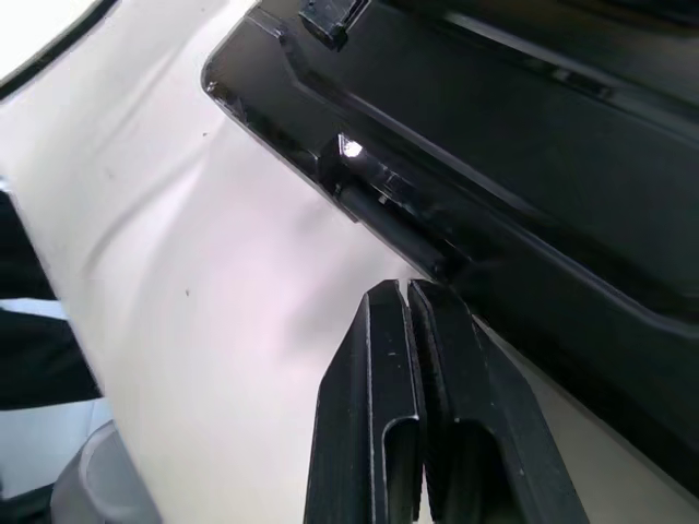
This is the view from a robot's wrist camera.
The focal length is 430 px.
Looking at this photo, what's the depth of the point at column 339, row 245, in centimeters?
Around 13.3 cm.
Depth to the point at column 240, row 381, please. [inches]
Around 5.3 in.
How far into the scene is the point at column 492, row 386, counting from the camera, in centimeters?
Around 6.3 cm.
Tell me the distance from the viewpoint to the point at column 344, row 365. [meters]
Around 0.068 m.
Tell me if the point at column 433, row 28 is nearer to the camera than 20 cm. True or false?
True.
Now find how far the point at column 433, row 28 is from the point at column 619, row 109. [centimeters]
Around 4.1 cm.
